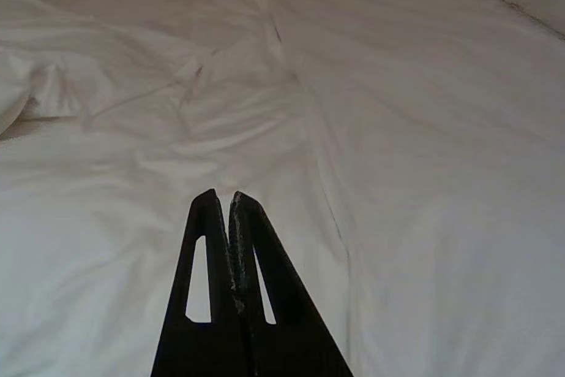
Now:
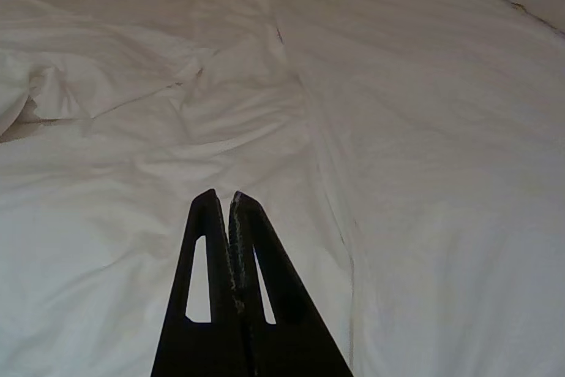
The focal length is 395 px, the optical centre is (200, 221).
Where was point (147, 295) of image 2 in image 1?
[148, 289]
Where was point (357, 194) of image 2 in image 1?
[354, 190]
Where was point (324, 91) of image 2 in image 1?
[321, 89]
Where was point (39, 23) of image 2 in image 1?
[39, 23]
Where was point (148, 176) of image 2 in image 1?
[148, 172]
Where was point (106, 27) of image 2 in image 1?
[106, 27]
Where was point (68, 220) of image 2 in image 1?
[69, 216]
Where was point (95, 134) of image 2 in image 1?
[96, 132]
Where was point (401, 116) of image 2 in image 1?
[397, 113]
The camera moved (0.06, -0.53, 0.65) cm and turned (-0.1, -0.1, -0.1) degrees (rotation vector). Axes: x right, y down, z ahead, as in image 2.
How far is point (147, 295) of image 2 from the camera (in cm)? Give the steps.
Match in image 1: (148, 289)
Lens distortion: small
Without the rotation = (148, 289) rotated by (0.1, 0.1, 0.1) degrees = (149, 288)
Shift in y = 288 - 295 = -7 px, too small to triangulate
Depth ≈ 36.3 cm
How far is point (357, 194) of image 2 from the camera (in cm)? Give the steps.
Match in image 1: (354, 190)
Lens distortion: small
Without the rotation = (354, 190) rotated by (0.1, 0.1, 0.1) degrees = (355, 190)
Shift in y = 190 - 194 = -4 px, too small to triangulate
Depth ≈ 39.7 cm
